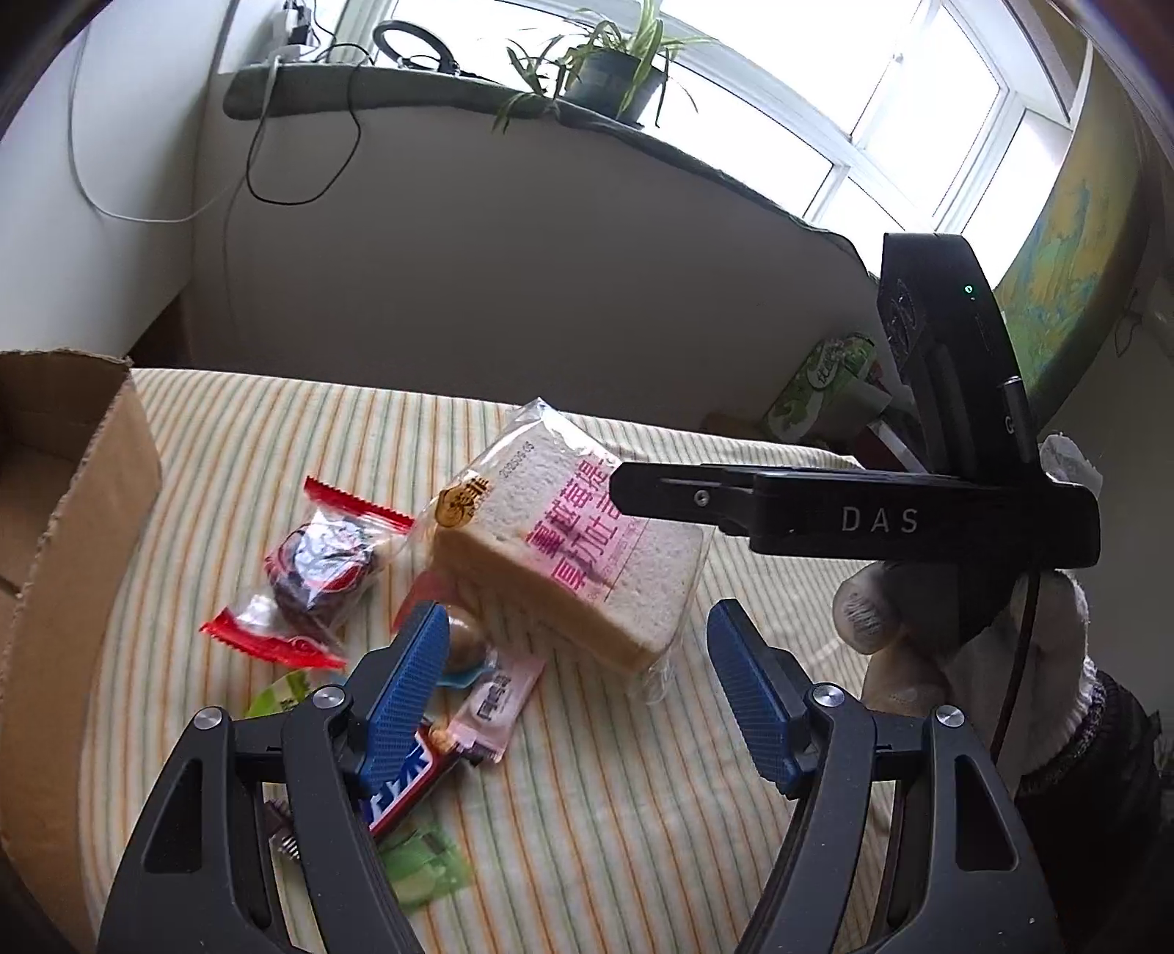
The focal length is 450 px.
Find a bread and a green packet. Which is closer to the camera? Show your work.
Bread: at (625, 607), depth: about 17.2 cm
Green packet: at (438, 856), depth: about 10.7 cm
Compare the depths: 10.7 < 17.2
Closer to the camera: green packet
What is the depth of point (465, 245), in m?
0.52
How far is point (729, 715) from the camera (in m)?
0.19
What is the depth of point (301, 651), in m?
0.12
